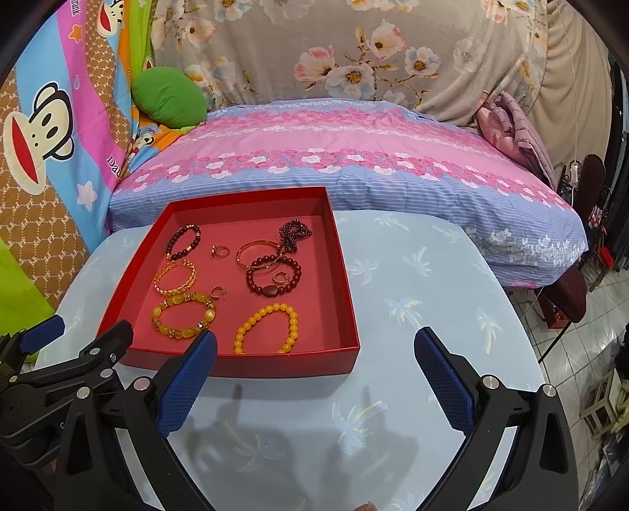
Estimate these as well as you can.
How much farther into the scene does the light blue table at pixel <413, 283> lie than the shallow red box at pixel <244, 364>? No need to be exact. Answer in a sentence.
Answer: Along the optical axis, the light blue table at pixel <413, 283> is offset behind the shallow red box at pixel <244, 364> by 10 cm.
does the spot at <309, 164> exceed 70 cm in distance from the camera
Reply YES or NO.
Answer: NO
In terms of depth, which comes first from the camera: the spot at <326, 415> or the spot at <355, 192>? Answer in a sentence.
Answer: Between the spot at <326, 415> and the spot at <355, 192>, the one closer to the camera is the spot at <326, 415>.
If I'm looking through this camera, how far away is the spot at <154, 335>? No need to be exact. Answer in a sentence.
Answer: Looking through the camera, the spot at <154, 335> is about 21 cm away.
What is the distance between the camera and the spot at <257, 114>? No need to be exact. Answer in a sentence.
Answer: The spot at <257, 114> lies at roughly 78 cm from the camera.
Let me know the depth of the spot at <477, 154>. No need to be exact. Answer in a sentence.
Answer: Measured from the camera, the spot at <477, 154> is 60 cm away.
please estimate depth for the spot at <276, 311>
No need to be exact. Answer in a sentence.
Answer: From the look of it, the spot at <276, 311> is 24 cm from the camera.
